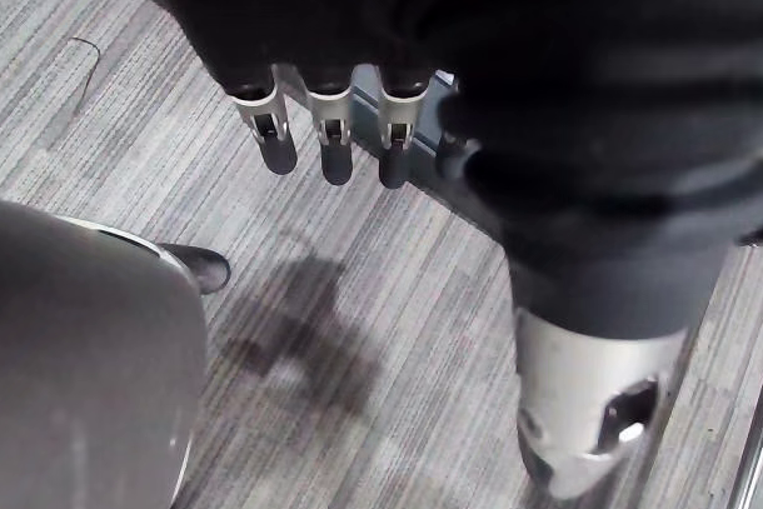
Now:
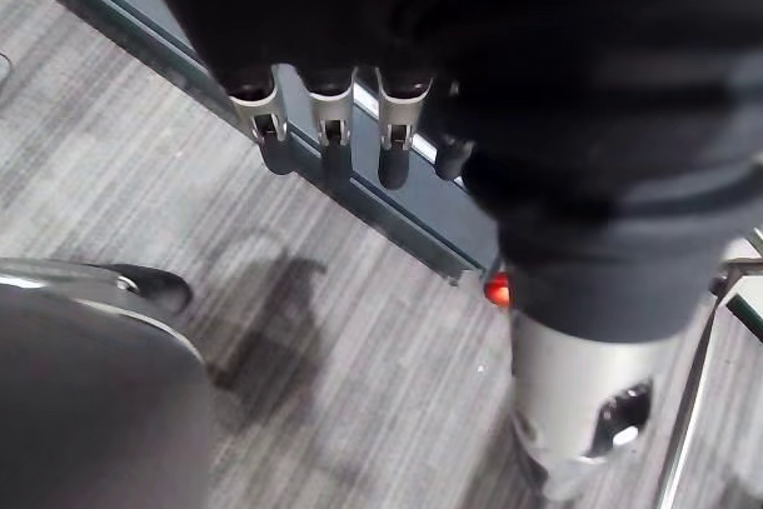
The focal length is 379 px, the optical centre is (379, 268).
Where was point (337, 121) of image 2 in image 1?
on the gripper
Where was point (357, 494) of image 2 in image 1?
[425, 463]
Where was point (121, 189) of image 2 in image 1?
[202, 167]
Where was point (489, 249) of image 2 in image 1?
hidden
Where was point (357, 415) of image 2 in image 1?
[424, 386]
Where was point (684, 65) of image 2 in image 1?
on the gripper
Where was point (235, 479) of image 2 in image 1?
[311, 443]
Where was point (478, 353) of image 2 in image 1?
hidden
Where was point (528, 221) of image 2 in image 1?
on the gripper
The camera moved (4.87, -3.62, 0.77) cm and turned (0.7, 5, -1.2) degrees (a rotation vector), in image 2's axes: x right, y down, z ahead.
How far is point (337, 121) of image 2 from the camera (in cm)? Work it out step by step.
Match in image 1: it moves with the camera, so can't triangulate
Depth by eye ≈ 14.2 cm
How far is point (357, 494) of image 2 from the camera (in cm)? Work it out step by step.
Match in image 1: (425, 463)
Lens distortion: small
Corrected for the turn = (425, 463) rotated by (-0.7, -5, 1.2) degrees = (388, 468)
Shift in x = 388 − 357 = 31 px
Pixels from centre = 388 − 379 = 9 px
Depth = (focal length × move right − pixels from centre × move ahead) ÷ shift = (379 × 4.87 − 9 × 0.77) ÷ 31 = (1845.73 − 6.93) ÷ 31 = 1838.8 ÷ 31 = 59.3 cm
